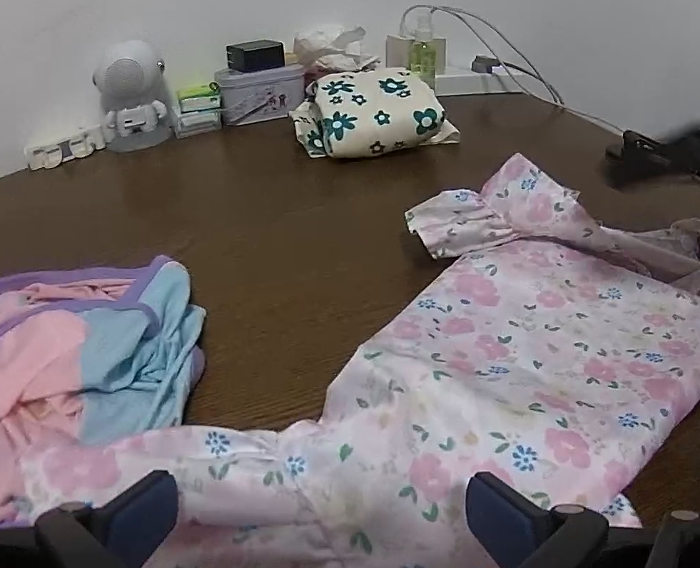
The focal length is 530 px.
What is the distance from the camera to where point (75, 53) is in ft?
1.826

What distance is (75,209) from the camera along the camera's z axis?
18.32 inches

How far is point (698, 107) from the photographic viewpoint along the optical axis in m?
1.017

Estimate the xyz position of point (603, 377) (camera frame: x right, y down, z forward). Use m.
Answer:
(0.125, 0.042, 0.239)

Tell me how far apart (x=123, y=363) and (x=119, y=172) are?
356 millimetres

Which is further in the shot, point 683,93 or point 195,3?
point 683,93

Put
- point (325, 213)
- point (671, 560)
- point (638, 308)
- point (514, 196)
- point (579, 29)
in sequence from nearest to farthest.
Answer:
point (671, 560) < point (638, 308) < point (514, 196) < point (325, 213) < point (579, 29)

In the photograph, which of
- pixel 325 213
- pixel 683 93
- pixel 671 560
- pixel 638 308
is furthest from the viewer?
pixel 683 93

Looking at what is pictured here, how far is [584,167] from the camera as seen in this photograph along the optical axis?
515 mm

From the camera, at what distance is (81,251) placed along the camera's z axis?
394 mm

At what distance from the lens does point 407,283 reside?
0.342 m

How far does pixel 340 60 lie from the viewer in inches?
24.93

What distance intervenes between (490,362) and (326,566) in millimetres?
124

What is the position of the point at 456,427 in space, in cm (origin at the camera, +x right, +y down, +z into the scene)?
(4.0, 5.3, 19.3)

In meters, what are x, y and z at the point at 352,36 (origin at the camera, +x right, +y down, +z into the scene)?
(0.005, -0.316, 0.630)

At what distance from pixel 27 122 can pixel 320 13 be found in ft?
1.323

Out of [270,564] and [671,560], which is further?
[270,564]

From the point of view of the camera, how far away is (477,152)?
21.04 inches

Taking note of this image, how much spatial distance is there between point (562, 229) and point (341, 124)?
0.777ft

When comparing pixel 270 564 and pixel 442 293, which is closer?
pixel 270 564

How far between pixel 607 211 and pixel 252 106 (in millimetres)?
417

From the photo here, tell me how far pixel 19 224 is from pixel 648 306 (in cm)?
53.6

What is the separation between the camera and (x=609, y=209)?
43.3 centimetres
